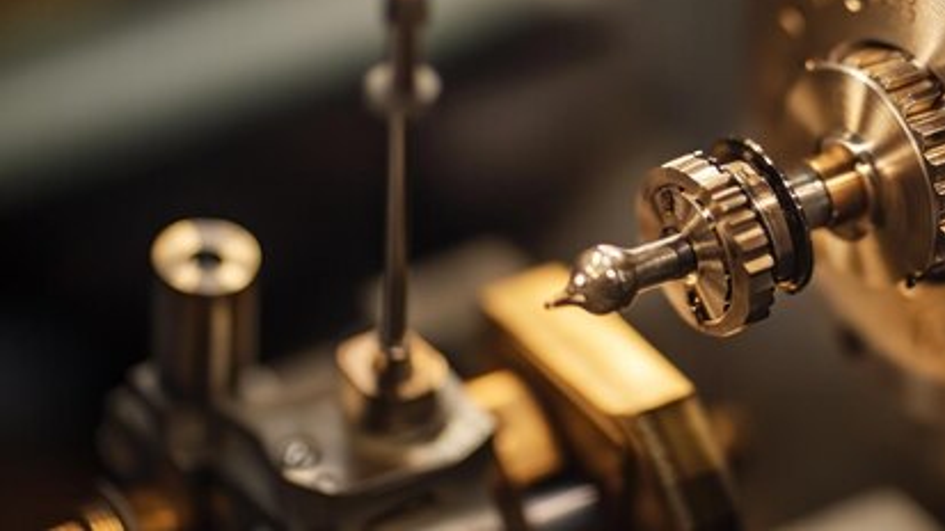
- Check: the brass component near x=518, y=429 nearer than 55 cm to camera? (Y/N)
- Y
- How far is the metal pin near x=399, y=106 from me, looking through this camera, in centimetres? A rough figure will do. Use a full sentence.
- In camera coordinates, the metal pin near x=399, y=106 has a depth of 38 cm.
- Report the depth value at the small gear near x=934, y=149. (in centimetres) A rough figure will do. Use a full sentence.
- From where the picture was taken, the small gear near x=934, y=149 is about 37 cm away.
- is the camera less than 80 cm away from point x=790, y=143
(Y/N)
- Y
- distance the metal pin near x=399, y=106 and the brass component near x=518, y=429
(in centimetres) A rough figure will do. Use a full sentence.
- The brass component near x=518, y=429 lies at a distance from the metal pin near x=399, y=106 of about 5 cm.
